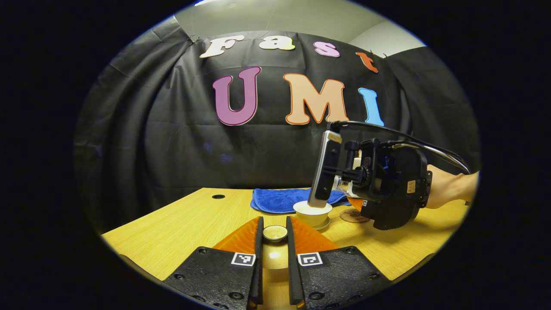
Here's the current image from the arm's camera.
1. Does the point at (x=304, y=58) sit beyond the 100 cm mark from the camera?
no
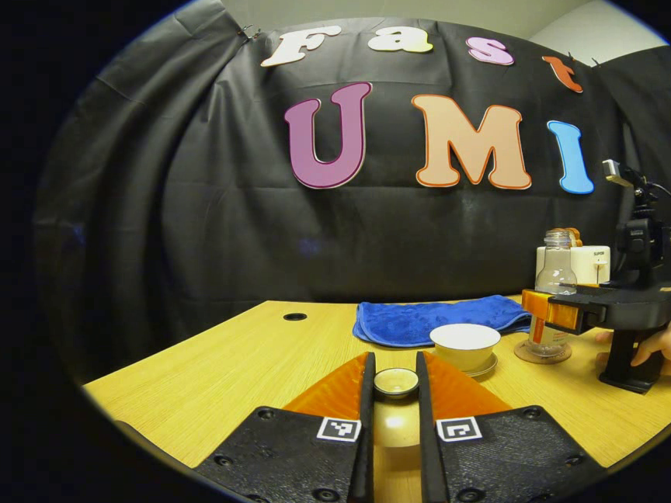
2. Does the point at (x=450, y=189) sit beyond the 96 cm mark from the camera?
no
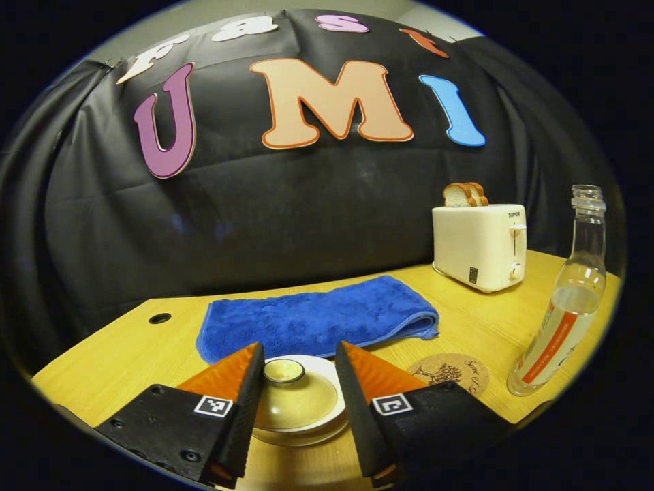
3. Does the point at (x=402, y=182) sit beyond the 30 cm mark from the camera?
yes
